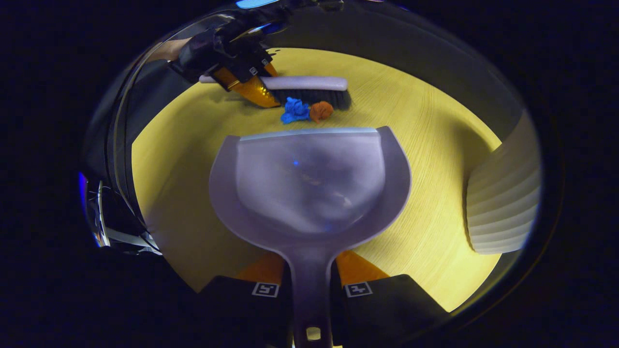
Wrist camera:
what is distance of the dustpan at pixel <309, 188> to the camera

approx. 163 millimeters

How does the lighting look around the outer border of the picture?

Very dark, almost black

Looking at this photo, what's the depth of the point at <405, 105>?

approx. 220 millimeters

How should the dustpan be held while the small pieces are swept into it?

Hold it steady by its handle with the front lip flat against the table so the pieces can slide in.

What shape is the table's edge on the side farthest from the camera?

It looks curved, bowing outward in an arc through the wide lens.

